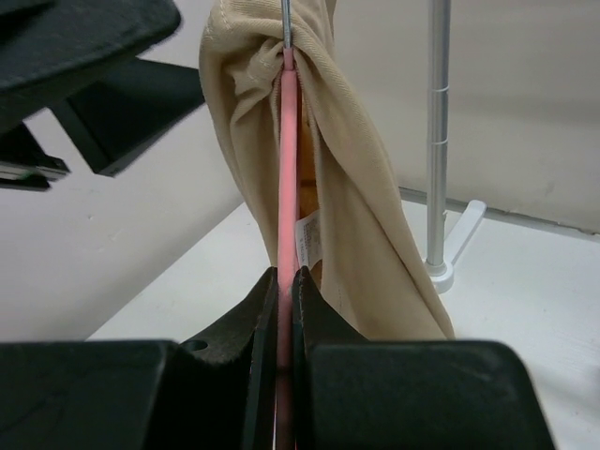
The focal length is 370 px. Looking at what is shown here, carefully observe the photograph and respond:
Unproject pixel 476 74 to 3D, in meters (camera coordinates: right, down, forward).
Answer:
(0.276, -0.242, 0.579)

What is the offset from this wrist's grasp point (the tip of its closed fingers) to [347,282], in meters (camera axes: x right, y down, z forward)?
(0.030, 0.010, 0.051)

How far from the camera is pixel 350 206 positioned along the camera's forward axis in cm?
18.2

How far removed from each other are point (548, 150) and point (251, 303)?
64.1 centimetres

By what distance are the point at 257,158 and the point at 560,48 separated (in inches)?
21.10

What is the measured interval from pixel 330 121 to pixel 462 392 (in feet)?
0.476

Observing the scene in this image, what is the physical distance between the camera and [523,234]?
2.042 ft

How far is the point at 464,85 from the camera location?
0.601 metres

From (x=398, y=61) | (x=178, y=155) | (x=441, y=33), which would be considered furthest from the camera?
(x=178, y=155)

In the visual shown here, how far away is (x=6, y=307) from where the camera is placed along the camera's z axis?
25.12 inches

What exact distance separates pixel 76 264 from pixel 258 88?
0.701 m

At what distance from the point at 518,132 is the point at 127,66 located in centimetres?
60.3

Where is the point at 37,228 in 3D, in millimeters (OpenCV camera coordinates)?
(-460, 1, 636)

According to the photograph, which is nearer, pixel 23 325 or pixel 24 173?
pixel 24 173

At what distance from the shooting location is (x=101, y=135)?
0.184 m

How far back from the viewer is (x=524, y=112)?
0.569 metres

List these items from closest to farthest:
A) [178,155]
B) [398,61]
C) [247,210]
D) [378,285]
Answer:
[378,285], [398,61], [178,155], [247,210]

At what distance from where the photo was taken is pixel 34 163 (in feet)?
0.508

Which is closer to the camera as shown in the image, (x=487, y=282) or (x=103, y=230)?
(x=487, y=282)

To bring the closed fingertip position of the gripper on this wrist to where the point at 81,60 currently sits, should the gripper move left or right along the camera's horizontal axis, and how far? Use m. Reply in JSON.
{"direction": "left", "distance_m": 0.062}

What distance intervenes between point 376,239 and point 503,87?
518 mm

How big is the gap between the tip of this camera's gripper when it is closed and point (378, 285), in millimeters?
68

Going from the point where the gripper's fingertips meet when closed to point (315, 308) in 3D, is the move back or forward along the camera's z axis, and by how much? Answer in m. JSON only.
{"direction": "back", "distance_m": 0.050}

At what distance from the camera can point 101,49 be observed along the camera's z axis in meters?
0.113

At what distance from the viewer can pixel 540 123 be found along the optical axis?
1.850 feet

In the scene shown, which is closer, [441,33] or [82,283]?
[441,33]

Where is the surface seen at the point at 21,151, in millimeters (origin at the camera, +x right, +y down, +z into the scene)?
(-113, -31, 147)
